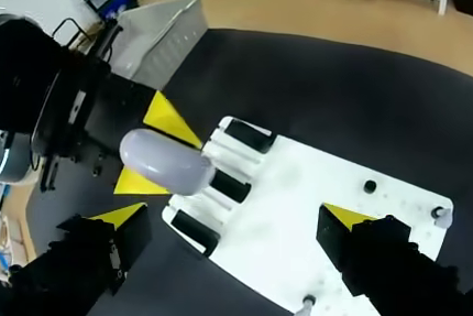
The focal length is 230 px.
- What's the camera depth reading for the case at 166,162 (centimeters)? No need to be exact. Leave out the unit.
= 11
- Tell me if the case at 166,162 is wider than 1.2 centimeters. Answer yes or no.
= yes
